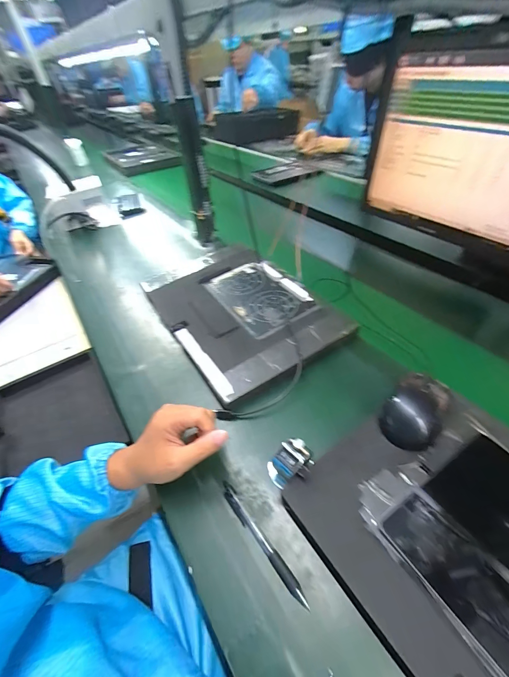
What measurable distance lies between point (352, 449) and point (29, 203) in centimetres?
129.6

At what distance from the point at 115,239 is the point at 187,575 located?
2.629 ft

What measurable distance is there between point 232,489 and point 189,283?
0.41 metres

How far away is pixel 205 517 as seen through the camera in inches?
12.82

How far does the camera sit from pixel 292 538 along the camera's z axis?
311 mm

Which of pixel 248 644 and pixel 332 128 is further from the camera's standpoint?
pixel 332 128

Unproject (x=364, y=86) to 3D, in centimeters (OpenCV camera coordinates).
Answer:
(45.4, -103.6, 124.7)

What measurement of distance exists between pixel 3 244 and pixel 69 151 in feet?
1.86

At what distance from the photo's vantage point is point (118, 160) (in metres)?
1.34

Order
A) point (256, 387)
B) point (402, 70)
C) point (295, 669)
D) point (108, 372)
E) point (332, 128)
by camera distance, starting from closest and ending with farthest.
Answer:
point (295, 669), point (256, 387), point (108, 372), point (402, 70), point (332, 128)

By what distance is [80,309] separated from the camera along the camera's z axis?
2.019 ft

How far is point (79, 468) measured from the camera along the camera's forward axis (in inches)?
13.56

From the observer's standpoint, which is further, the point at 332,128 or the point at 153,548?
the point at 332,128

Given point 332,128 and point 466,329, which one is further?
point 332,128

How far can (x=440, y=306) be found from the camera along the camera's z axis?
0.64m

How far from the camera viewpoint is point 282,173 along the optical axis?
1194mm

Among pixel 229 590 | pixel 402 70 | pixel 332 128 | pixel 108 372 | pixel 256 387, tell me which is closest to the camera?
pixel 229 590

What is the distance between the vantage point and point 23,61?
177.3 centimetres

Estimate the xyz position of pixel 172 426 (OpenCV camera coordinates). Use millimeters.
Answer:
(-90, 97, 315)

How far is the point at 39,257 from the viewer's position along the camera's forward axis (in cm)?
96.2

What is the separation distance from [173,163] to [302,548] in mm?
1455

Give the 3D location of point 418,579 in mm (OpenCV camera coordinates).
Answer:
(143, 211, 251)

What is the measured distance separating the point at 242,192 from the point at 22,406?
3.015 ft
